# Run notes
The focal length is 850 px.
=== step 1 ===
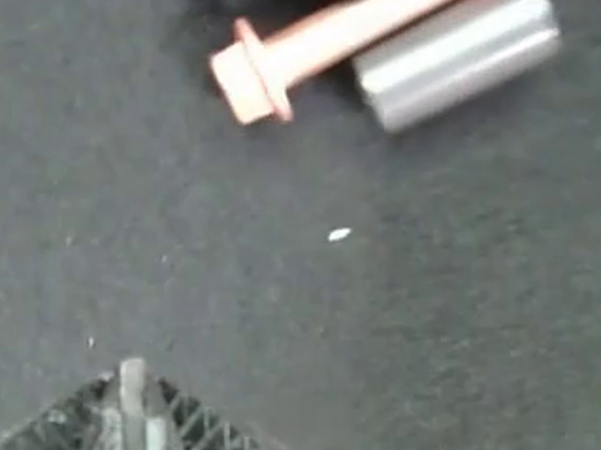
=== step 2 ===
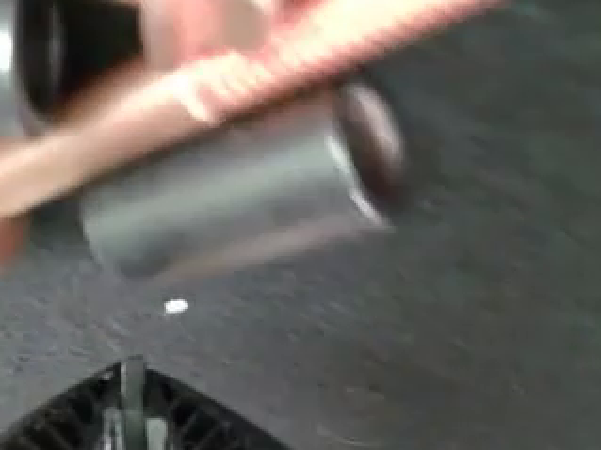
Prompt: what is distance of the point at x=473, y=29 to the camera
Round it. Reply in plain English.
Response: Roughly 9 cm.

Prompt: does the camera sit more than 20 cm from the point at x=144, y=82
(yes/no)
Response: no

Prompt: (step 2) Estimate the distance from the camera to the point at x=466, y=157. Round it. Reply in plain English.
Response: It's about 11 cm away.

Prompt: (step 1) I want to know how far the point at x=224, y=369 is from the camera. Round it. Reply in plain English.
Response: Somewhere near 19 cm.

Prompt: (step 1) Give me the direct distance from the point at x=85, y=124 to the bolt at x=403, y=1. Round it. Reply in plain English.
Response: Just about 6 cm.

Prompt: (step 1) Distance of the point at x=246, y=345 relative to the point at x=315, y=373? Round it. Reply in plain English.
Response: My estimate is 2 cm.

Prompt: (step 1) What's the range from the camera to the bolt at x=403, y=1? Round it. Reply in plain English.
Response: Its depth is about 15 cm.

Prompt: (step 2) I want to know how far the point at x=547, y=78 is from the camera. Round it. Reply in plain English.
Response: It's about 10 cm away.

